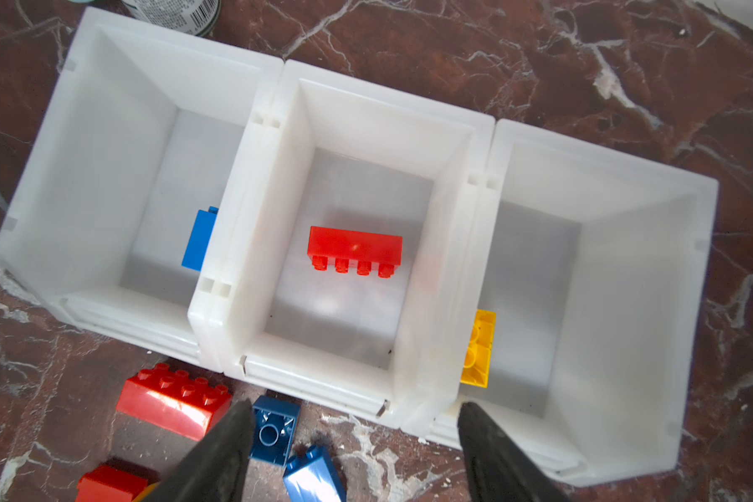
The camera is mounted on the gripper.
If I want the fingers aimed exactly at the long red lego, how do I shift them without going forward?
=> 4 millimeters to the right, 3 millimeters up
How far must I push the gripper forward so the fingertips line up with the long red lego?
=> 111 millimeters
